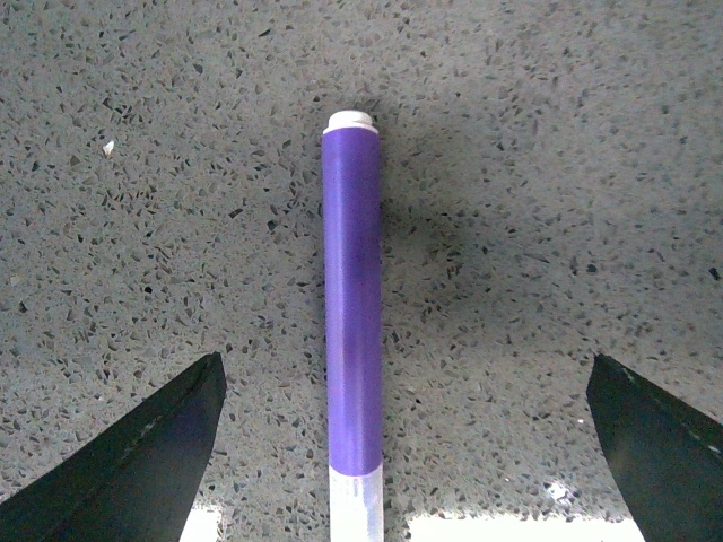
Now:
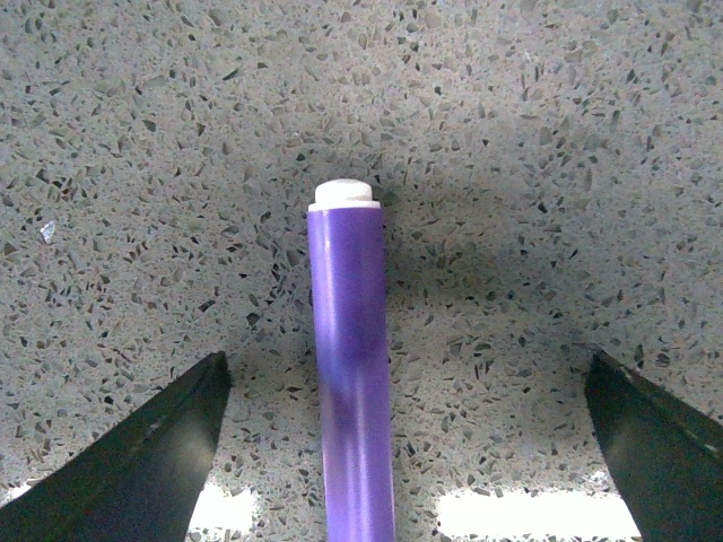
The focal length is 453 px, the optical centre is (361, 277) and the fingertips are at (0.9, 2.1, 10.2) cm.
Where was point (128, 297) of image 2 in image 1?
[171, 204]
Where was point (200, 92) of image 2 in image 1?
[240, 44]
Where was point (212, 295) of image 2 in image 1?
[241, 204]
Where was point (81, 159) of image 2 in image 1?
[140, 92]
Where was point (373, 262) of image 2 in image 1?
[372, 173]
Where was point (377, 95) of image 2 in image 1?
[377, 55]
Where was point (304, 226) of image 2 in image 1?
[317, 150]
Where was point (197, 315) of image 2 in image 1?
[226, 220]
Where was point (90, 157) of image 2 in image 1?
[148, 90]
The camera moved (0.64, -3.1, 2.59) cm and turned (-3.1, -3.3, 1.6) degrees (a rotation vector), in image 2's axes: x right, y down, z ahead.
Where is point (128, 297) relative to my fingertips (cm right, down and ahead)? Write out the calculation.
In image 1: (171, 204)
Lens distortion: small
Corrected for the turn = (171, 204) rotated by (3.1, 3.3, -1.6) degrees = (197, 185)
Disparity in y = 185 - 297 = -112 px
Pixels from centre = 185 - 277 = -92 px
Depth = (focal length · move down - pixels from centre · move ahead) / disparity = (453 · (-3.1) - (-92) · 2.59) / (-112) = (-1404.3 - (-238.28)) / (-112) = -1166.02 / (-112) = 10.4 cm
Right of the camera = (x - centre x) · depth / focal length = (128 - 361) · 10.4 / 453 = -5.3 cm
Down from the camera = (y - centre y) · depth / focal length = (297 - 277) · 10.4 / 453 = 0.5 cm
Offset = (right, down, depth) - fingertips = (-5.3, 0.5, 10.4) - (0.9, 2.1, 10.2) = (-6.2, -1.6, 0.2) cm
Would closing now pinch that exact spot? no
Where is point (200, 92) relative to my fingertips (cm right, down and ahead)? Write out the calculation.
In image 1: (240, 44)
Lens distortion: small
Corrected for the turn = (240, 44) rotated by (3.1, 3.3, -1.6) degrees = (258, 19)
Disparity in y = 19 - 92 = -73 px
Pixels from centre = 19 - 277 = -258 px
Depth = (focal length · move down - pixels from centre · move ahead) / disparity = (453 · (-3.1) - (-258) · 2.59) / (-73) = (-1404.3 - (-668.22)) / (-73) = -736.08 / (-73) = 10.1 cm
Right of the camera = (x - centre x) · depth / focal length = (200 - 361) · 10.1 / 453 = -3.6 cm
Down from the camera = (y - centre y) · depth / focal length = (92 - 277) · 10.1 / 453 = -4.1 cm
Offset = (right, down, depth) - fingertips = (-3.6, -4.1, 10.1) - (0.9, 2.1, 10.2) = (-4.5, -6.2, -0.1) cm
Would closing now pinch that exact spot? no
